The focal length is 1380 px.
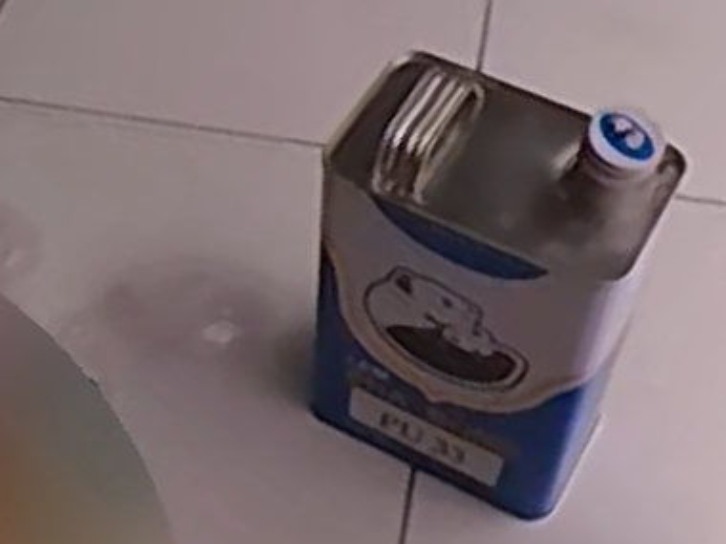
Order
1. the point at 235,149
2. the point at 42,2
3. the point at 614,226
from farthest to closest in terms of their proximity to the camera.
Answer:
the point at 42,2 → the point at 235,149 → the point at 614,226

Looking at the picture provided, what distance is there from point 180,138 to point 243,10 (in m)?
0.243

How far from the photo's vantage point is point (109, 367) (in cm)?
85.6

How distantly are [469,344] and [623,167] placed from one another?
0.126 m

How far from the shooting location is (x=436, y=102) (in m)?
0.715

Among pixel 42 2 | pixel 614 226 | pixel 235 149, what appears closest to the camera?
pixel 614 226

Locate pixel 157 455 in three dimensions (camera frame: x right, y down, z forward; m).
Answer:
(-0.132, 0.118, 0.884)

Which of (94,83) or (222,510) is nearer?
(222,510)

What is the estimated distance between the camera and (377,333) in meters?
0.777

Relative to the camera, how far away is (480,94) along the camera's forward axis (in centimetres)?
72.8

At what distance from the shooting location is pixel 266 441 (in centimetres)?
91.1

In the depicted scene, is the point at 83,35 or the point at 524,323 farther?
the point at 83,35

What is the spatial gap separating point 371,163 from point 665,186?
0.478 feet

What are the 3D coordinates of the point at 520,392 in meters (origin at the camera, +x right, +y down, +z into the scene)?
(0.084, 0.065, 0.758)

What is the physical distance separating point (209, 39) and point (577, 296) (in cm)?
65.0

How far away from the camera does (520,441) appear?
2.608ft

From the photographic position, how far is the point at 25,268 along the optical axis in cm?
89.3

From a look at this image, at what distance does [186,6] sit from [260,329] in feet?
1.461

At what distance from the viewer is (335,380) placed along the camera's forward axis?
2.757 ft

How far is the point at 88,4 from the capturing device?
120.9 cm

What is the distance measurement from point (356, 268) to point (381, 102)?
0.092 metres

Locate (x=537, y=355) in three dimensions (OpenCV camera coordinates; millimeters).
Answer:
(89, 44, 731)
